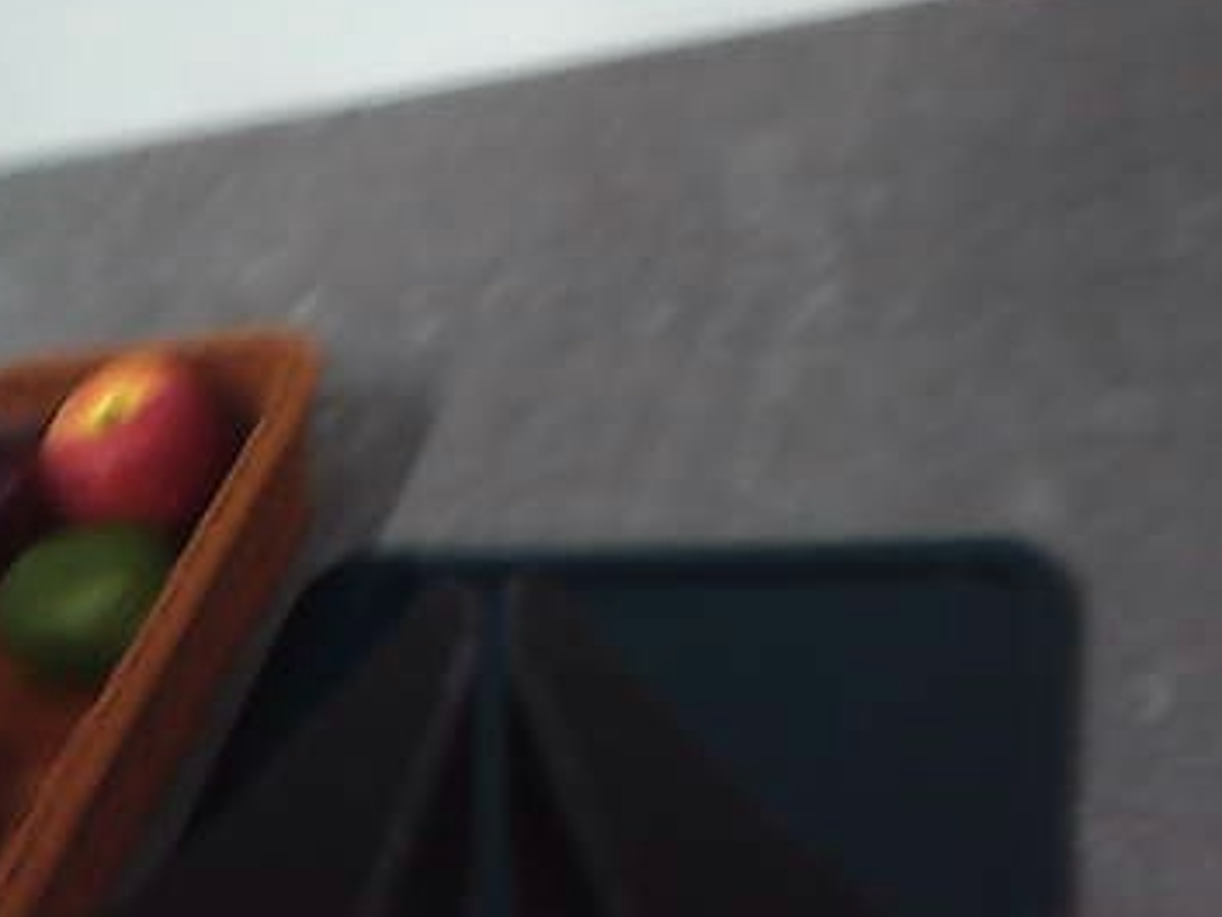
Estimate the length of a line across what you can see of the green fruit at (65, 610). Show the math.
Real span ≈ 5.7 cm
Endpoints: (29, 666), (123, 525)
Span in the image = √((123 − 29)² + (666 − 525)²) = 169 px
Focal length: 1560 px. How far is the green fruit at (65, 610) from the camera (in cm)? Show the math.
Distance from the camera = focal length × real span / span in the image = 1560 × 5.7 / 169 = 52.6 cm
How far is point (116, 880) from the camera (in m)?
0.499
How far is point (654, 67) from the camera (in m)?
0.805
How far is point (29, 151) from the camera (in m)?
1.005
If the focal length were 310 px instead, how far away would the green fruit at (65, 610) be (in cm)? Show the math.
Distance from the camera = focal length × real span / span in the image = 310 × 5.7 / 169 = 10.5 cm
